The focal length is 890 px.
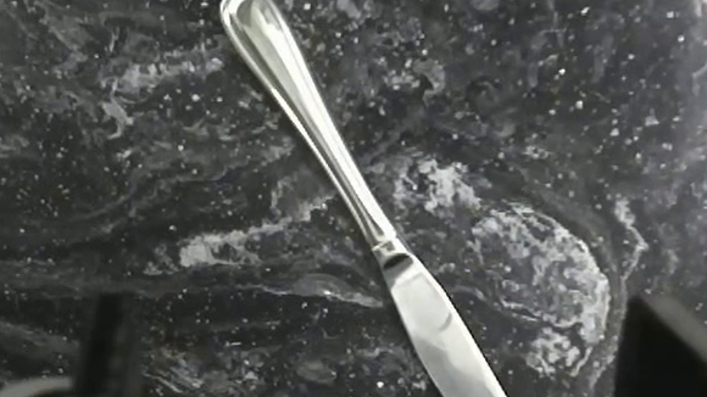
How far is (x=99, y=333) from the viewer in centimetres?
13.4

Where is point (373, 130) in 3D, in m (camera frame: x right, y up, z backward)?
(0.006, 0.024, -0.332)

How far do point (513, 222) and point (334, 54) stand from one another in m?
0.089

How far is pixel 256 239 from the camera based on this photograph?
1.128 feet

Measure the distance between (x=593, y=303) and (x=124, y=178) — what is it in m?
0.181

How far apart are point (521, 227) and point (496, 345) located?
46mm

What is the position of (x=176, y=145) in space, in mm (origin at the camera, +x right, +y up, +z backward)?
(-68, 21, -340)

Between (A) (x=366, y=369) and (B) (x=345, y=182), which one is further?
(A) (x=366, y=369)

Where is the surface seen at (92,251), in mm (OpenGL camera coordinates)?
(-106, -21, -351)

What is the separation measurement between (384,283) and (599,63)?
0.107m

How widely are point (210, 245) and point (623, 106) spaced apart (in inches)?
6.13

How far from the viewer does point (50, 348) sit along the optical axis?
36.1 cm

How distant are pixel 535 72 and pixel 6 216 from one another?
0.211m

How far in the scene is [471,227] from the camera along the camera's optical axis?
0.336 meters

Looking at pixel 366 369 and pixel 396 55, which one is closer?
pixel 396 55

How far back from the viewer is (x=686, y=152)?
32.5 cm

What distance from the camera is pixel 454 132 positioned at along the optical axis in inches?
13.00

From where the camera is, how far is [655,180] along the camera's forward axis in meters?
0.328

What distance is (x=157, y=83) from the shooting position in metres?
0.335

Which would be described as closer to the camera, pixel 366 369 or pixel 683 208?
pixel 683 208

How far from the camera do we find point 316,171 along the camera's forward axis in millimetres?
337
